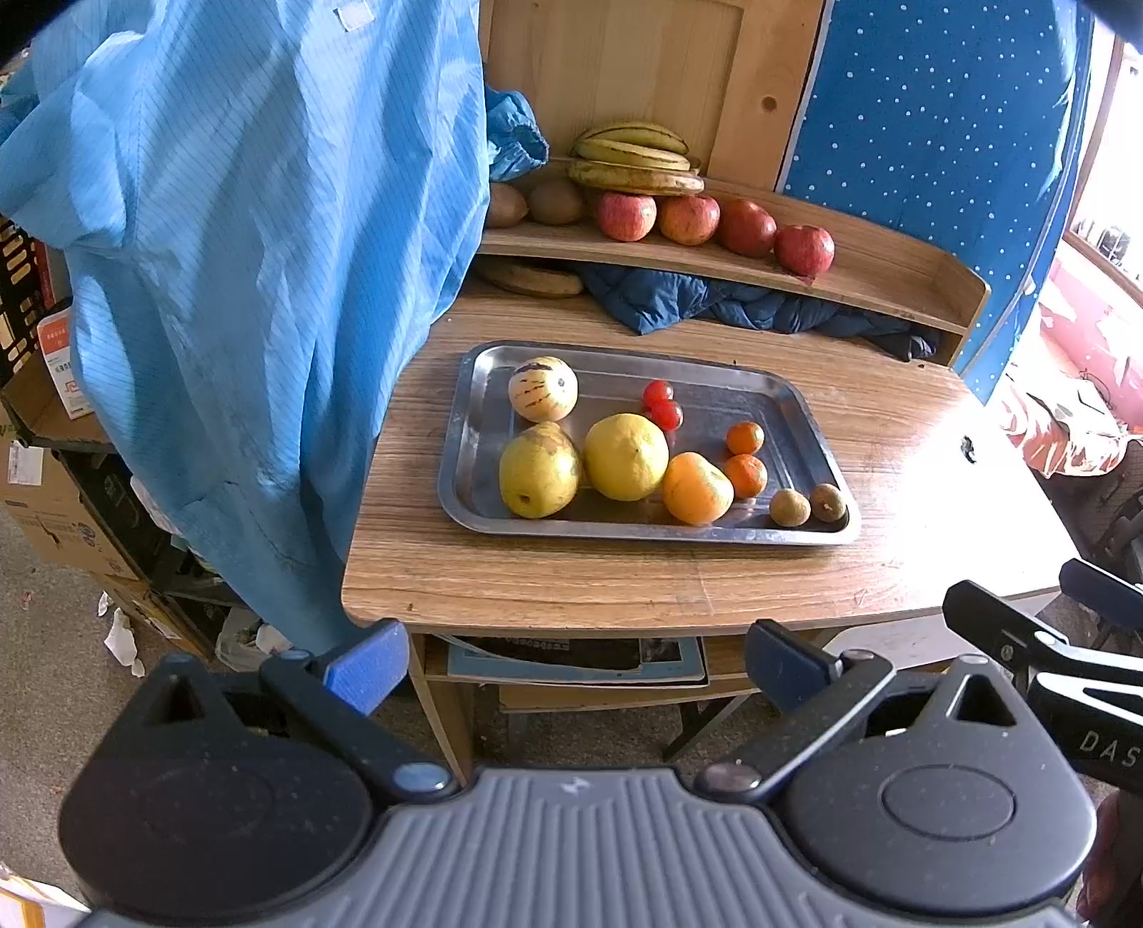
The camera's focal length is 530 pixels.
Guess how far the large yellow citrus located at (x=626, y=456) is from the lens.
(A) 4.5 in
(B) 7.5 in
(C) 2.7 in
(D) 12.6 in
(D) 12.6 in
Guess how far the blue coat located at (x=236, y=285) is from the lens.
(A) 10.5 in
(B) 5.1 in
(A) 10.5 in
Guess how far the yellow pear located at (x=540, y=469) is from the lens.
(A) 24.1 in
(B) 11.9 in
(B) 11.9 in
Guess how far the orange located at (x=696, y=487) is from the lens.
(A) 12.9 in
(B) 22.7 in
(A) 12.9 in
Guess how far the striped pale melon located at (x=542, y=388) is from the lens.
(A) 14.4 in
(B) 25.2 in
(A) 14.4 in
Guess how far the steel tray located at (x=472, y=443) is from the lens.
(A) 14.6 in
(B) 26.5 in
(A) 14.6 in
